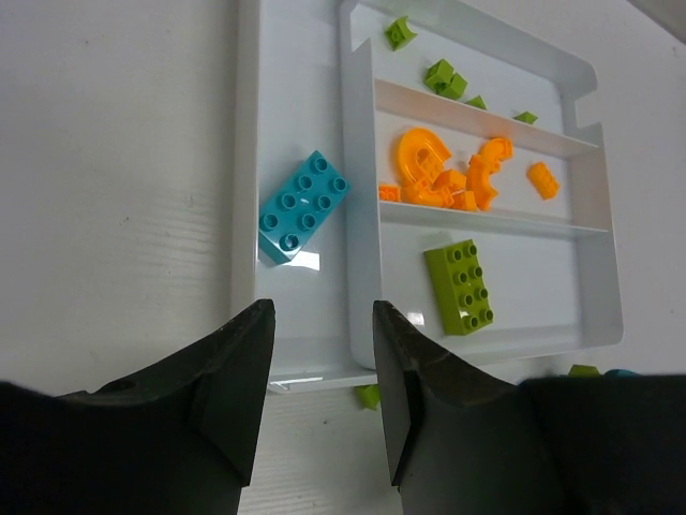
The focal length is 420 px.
**Question:** A person faces the camera. To push the lime green brick located at 456,273 toward the small square teal-blue plastic brick located at 306,199, which way should they slide it, their right or left?
**Answer:** Right.

**Question:** If the lime green brick located at 456,273 were turned to face away from the small square teal-blue plastic brick located at 306,199, which way would it face in the image, right or left?
**Answer:** Right.

